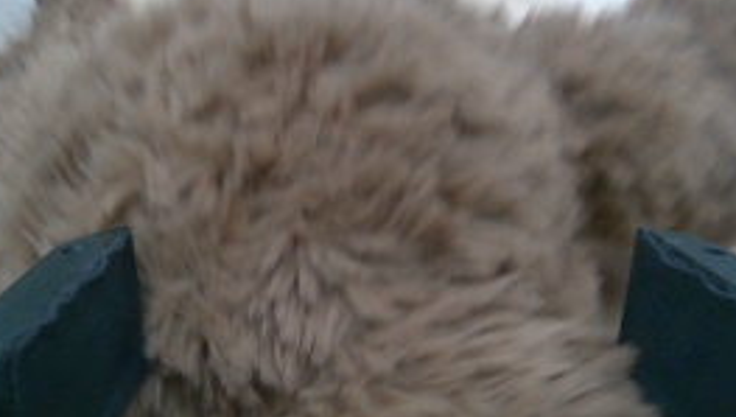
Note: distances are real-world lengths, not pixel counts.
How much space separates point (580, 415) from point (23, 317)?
2.87 inches

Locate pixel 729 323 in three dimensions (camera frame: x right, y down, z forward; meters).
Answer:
(0.044, 0.014, 0.077)

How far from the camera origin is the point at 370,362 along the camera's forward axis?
0.085 m

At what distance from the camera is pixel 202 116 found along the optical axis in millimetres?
105

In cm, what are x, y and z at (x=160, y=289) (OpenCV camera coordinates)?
(-3.3, 1.3, 9.4)

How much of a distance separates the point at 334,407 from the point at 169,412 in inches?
0.98

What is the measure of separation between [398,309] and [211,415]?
31mm

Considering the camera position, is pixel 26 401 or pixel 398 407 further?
pixel 398 407

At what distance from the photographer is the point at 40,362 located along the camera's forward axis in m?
0.064

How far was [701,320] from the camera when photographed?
0.266ft

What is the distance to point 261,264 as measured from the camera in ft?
0.298

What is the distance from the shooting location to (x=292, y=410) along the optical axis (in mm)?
83

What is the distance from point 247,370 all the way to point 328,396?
0.040 feet

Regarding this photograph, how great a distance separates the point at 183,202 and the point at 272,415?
3.8 cm

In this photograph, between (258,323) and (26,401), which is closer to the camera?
(26,401)

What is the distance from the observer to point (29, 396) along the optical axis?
2.44 inches

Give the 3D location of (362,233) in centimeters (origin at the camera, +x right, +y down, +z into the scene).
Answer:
(-0.1, 0.4, 9.2)

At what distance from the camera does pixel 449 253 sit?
9.2cm

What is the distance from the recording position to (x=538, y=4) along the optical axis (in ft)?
1.022

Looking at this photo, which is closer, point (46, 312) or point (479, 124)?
point (46, 312)

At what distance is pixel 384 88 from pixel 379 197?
1.9 centimetres
